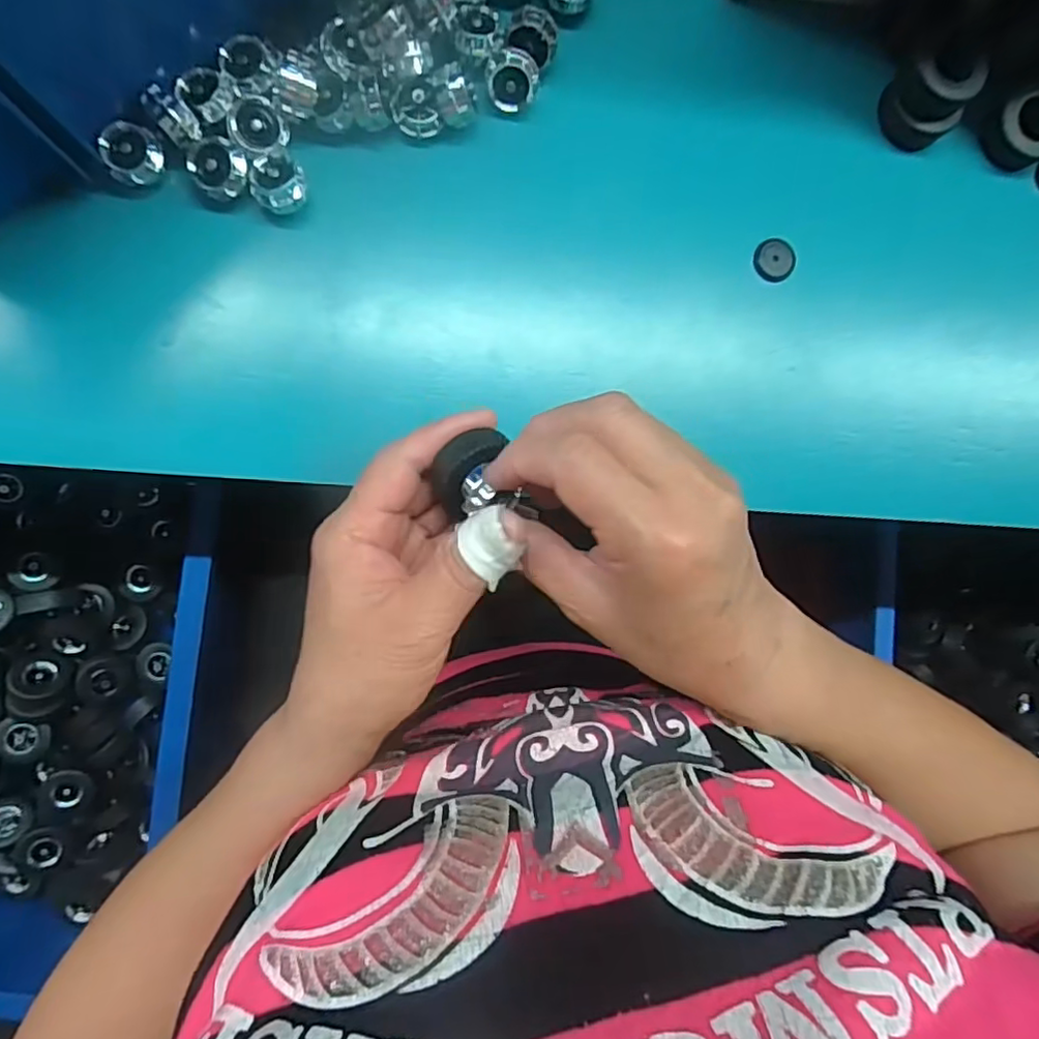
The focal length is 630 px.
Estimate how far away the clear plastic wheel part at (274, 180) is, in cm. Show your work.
Endpoints: (278, 151), (278, 216)
Physical span ≈ 2.9 cm
Span in the image = 216 − 151 = 65 px
Distance from the camera = focal length × physical span ÷ span in the image = 630 × 2.9 ÷ 65 = 28.1 cm
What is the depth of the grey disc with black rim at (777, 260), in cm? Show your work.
Endpoints: (774, 237), (774, 283)
Physical span ≈ 2.4 cm
Span in the image = 283 − 237 = 46 px
Distance from the camera = focal length × physical span ÷ span in the image = 630 × 2.4 ÷ 46 = 32.9 cm
